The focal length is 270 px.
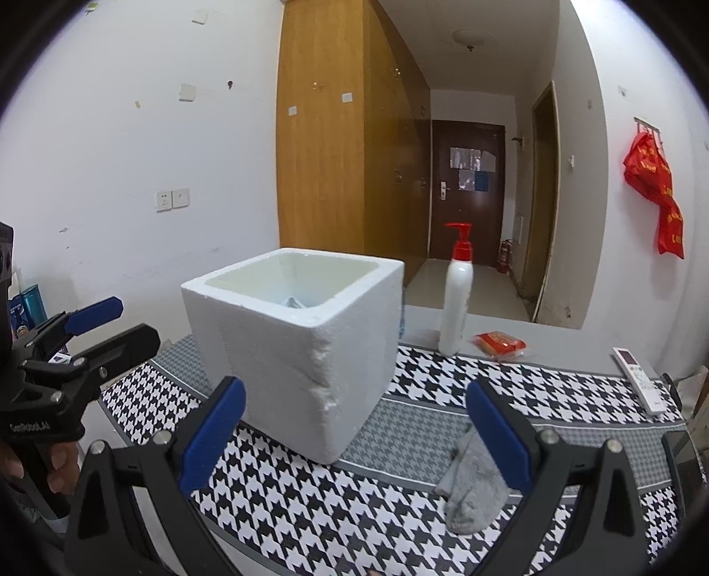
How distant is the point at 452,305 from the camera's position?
0.371 metres

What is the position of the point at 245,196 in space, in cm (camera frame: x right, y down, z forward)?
(-60.8, -58.4, 134.7)

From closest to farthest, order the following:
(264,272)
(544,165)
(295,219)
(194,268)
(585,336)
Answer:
(264,272) → (585,336) → (194,268) → (295,219) → (544,165)

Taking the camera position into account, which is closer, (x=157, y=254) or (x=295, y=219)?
(x=157, y=254)

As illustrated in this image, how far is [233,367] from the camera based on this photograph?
232mm

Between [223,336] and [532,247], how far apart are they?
2868mm

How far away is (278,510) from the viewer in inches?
7.12

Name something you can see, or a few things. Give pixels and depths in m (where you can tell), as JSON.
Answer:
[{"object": "red packet", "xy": [499, 344], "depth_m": 0.386}, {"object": "grey sock", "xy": [474, 488], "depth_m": 0.188}, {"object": "white remote", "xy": [638, 381]}]

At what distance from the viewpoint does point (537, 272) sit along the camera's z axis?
2.322m

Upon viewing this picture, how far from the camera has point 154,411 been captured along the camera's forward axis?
0.885 feet

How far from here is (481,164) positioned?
3090 mm

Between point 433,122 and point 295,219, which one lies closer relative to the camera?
point 295,219

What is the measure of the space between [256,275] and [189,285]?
0.093 meters

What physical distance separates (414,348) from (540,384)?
214 mm

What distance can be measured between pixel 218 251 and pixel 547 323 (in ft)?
7.096

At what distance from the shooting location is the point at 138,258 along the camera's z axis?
33.16 inches

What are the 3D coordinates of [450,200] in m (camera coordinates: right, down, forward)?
(1.341, -1.424, 3.466)

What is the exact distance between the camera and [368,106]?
1.220 m
